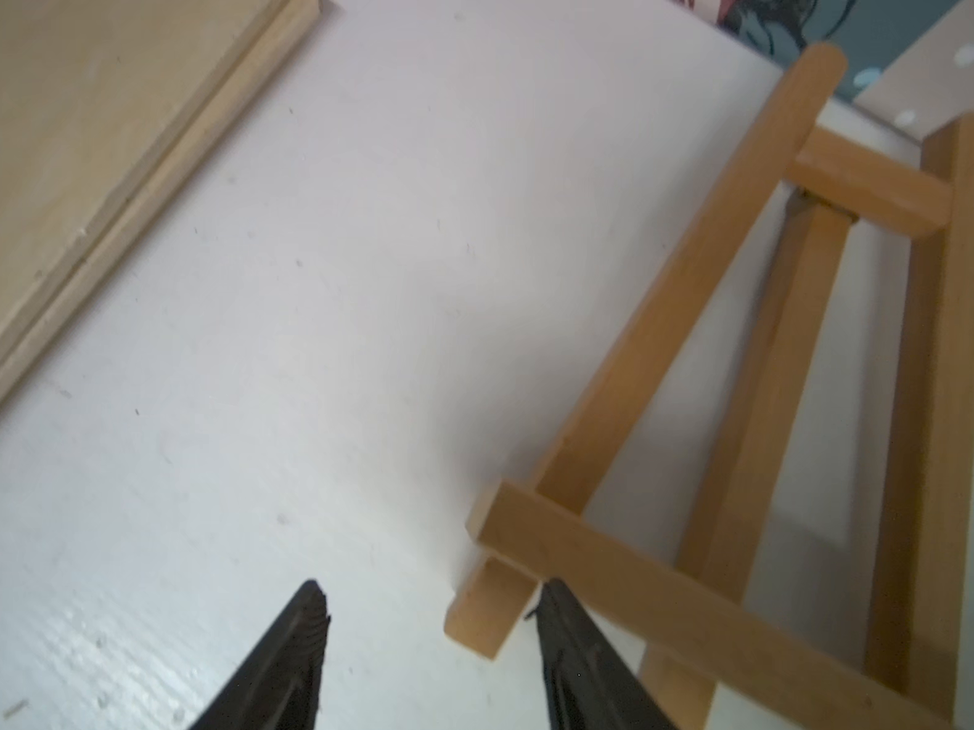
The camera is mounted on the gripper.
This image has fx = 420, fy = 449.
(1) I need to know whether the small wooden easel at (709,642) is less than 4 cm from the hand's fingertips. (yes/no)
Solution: No.
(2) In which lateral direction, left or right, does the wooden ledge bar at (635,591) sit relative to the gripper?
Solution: Right.
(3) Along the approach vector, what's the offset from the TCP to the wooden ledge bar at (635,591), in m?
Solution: 0.017 m from the fingertips.
